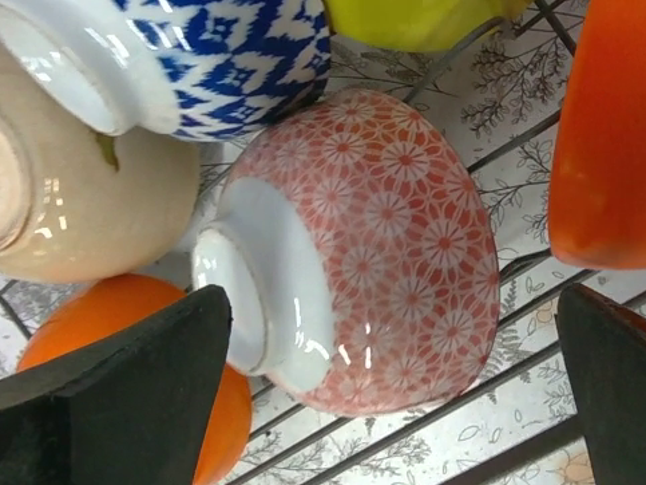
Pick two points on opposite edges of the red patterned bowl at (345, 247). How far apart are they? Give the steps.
True size ≈ 9.6 cm
Opposite edges: (287, 119), (408, 408)
Size in pixels = sqrt((408 - 287)^2 + (408 - 119)^2) = 313 px
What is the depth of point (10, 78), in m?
0.201
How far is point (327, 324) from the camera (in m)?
0.159
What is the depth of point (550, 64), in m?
0.234
